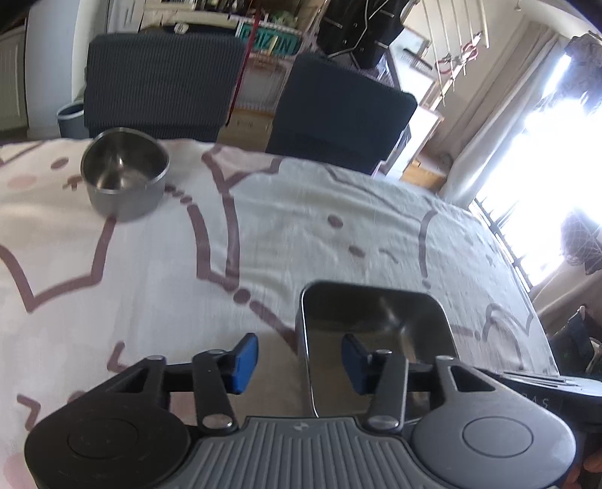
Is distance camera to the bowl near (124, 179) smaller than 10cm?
no

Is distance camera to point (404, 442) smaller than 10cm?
yes

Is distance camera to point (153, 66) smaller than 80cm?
yes

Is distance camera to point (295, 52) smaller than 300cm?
yes

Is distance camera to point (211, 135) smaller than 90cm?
yes

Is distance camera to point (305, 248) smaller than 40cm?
yes

